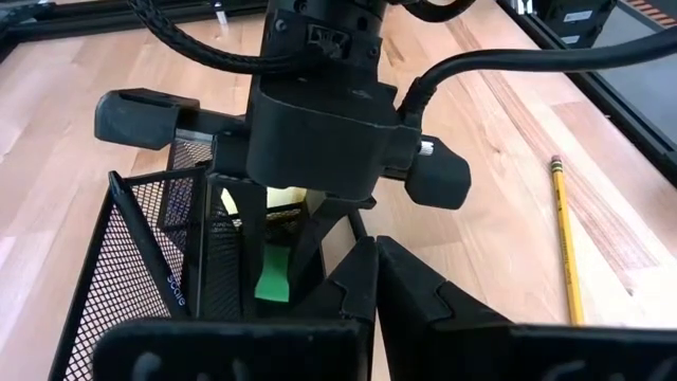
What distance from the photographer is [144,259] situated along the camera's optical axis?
183mm

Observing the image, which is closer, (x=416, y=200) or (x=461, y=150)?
(x=416, y=200)

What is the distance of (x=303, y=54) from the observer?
0.14 meters

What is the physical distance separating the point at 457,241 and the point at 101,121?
0.765 feet

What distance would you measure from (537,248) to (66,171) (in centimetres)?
43.2

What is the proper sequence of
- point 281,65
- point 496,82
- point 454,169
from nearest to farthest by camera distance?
1. point 281,65
2. point 454,169
3. point 496,82

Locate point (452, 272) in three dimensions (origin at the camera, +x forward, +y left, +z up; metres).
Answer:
(0.246, -0.079, -0.056)

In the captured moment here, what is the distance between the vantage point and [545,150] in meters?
0.31

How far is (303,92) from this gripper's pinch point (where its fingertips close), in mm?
60

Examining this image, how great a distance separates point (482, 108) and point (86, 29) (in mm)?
583

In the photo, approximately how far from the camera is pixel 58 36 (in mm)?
513

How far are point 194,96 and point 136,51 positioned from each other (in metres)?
0.16

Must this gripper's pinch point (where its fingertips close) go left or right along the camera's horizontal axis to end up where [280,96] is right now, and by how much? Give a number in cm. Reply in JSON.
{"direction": "left", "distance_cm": 3.0}

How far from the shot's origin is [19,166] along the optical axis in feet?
1.13

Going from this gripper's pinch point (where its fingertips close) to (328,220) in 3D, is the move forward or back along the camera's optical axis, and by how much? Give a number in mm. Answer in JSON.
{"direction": "forward", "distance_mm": 80}

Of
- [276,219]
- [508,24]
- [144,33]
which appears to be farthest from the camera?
[144,33]

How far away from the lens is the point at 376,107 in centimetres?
12.2

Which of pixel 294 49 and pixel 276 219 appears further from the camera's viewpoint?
pixel 276 219

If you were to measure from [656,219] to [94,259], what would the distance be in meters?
0.37

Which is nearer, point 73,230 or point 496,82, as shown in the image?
point 73,230

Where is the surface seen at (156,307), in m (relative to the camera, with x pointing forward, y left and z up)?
(0.190, 0.104, -0.063)

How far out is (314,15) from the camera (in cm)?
14.8

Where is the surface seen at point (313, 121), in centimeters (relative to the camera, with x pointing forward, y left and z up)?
(11.0, 0.9, 2.4)

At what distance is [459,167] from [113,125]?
0.17m

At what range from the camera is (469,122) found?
1.129 feet

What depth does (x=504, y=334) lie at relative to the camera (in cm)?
3.7

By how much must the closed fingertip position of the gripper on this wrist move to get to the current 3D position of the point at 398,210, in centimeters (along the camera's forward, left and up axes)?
(17.3, -3.6, 0.6)
